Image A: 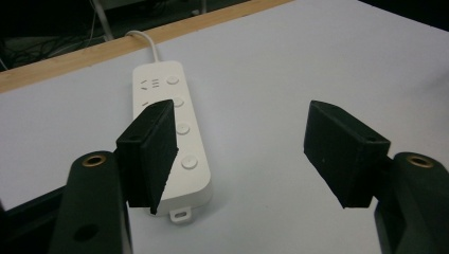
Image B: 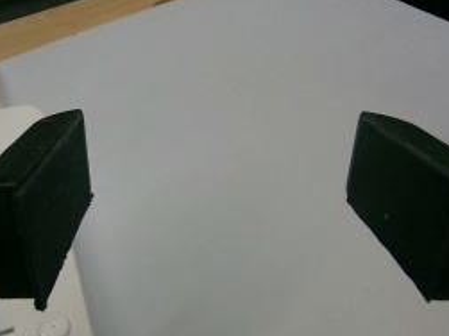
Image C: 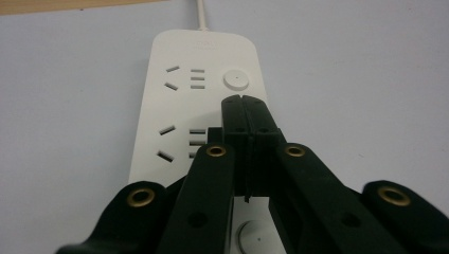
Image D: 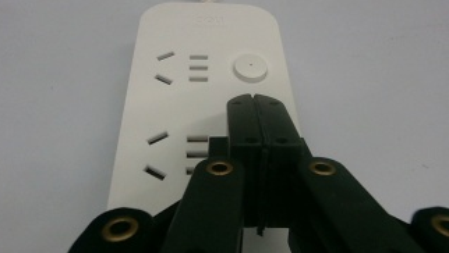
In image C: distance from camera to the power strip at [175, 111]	115 millimetres.
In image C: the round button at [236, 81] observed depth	130 millimetres.
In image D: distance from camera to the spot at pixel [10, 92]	158 millimetres.
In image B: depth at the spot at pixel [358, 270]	268 millimetres.
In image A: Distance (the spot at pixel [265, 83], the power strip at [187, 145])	173 millimetres.
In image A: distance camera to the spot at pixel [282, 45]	421 millimetres.
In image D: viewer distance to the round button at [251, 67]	129 millimetres.
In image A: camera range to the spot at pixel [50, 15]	1508 millimetres.
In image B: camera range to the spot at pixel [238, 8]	486 millimetres.
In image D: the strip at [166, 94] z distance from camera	121 millimetres.
